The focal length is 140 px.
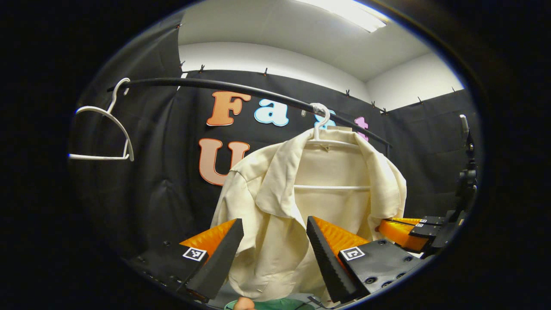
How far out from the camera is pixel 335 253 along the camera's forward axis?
0.066 meters

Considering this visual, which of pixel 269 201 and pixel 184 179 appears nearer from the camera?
pixel 269 201

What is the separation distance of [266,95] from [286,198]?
0.218m

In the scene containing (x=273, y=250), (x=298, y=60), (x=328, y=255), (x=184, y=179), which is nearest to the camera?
(x=328, y=255)

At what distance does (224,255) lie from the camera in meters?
0.073

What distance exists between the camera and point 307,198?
0.812 feet

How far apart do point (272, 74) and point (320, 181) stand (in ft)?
3.890

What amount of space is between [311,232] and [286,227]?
15.7cm

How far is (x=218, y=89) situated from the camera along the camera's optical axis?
0.202 meters

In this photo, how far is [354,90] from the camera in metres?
1.661

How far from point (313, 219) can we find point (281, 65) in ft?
5.939

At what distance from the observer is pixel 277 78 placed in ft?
3.298

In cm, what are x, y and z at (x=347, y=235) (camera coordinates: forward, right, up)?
(8.8, 6.3, -7.7)

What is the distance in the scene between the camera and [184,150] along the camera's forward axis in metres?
0.797

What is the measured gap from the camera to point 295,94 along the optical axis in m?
0.986

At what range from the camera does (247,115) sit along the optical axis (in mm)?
864

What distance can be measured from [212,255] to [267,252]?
0.747ft

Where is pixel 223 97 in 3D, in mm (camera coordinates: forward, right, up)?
(858, -368, 485)

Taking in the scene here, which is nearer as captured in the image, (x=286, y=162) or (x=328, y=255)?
(x=328, y=255)

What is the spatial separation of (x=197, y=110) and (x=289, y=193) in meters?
0.926

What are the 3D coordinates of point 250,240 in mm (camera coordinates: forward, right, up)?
(230, -50, -193)

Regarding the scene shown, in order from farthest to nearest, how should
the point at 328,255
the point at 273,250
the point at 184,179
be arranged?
1. the point at 184,179
2. the point at 273,250
3. the point at 328,255

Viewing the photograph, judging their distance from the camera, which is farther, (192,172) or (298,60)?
(298,60)
